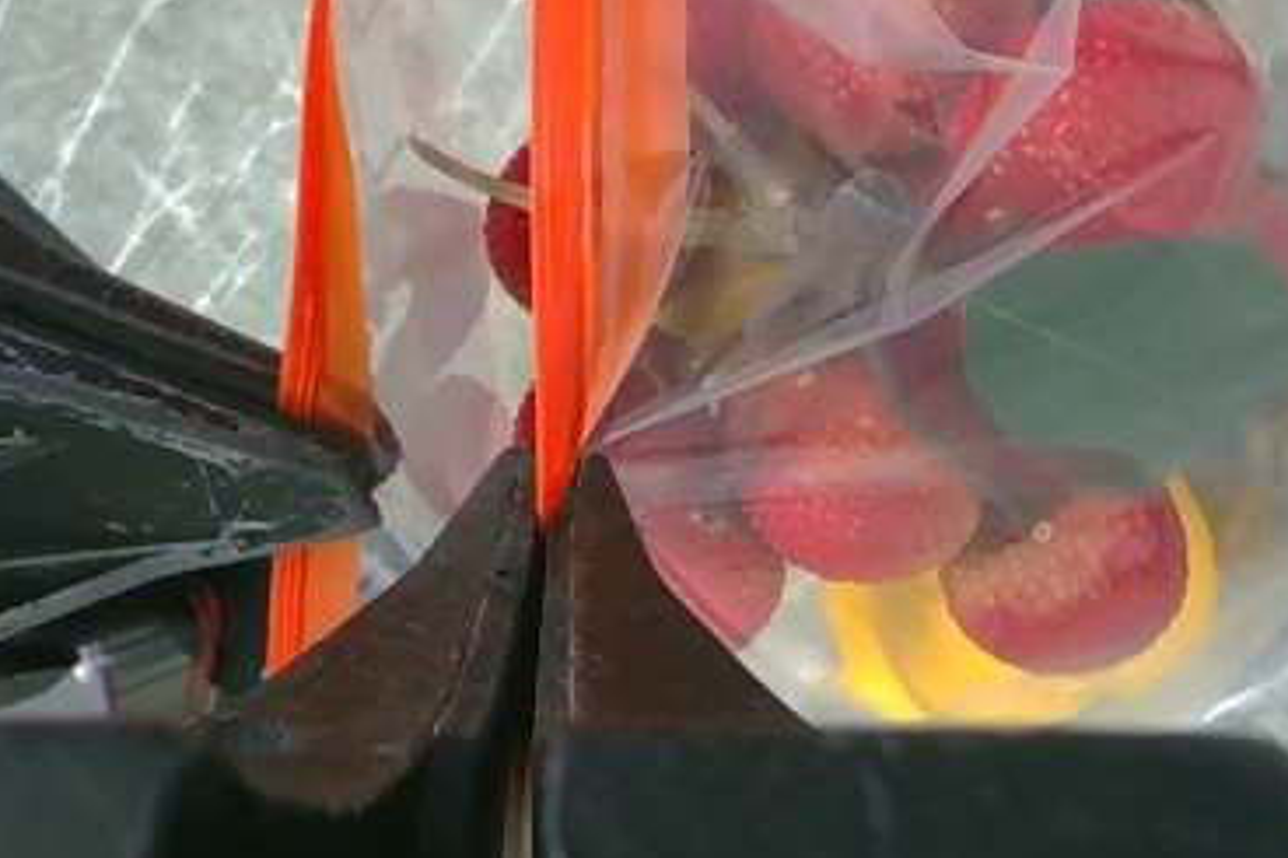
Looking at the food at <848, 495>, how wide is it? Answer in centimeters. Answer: About 2.6 cm, judging by the image.
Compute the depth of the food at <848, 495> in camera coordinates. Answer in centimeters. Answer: Roughly 19.9 cm from the viewpoint.
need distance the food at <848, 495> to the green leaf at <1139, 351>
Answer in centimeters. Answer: My estimate is 5.5 cm.
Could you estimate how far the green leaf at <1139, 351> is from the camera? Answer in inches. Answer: It's about 8.5 in away.
